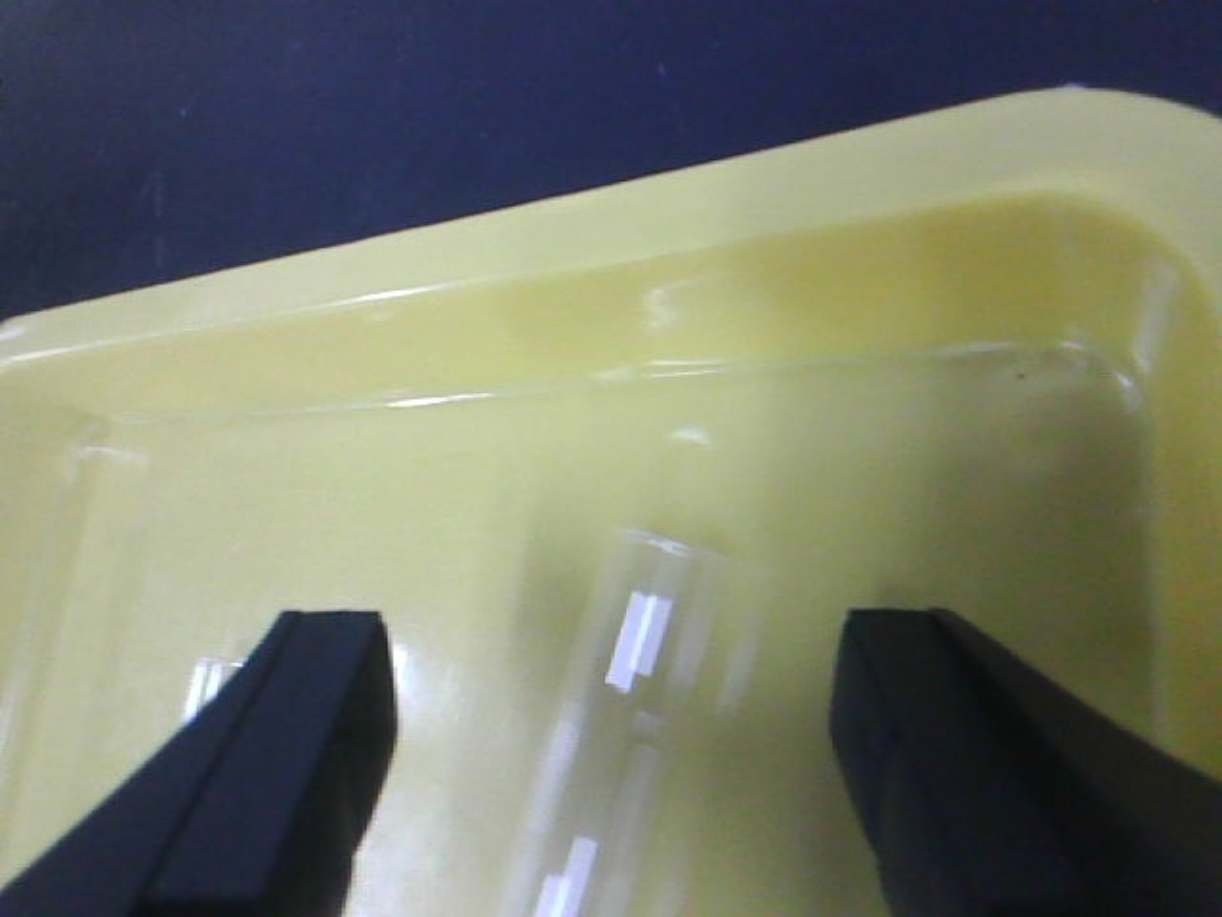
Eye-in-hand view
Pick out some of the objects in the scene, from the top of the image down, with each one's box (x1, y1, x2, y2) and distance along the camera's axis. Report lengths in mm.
1. yellow plastic tray: [0, 90, 1222, 917]; 137 mm
2. clear plastic tube: [498, 529, 724, 917]; 160 mm

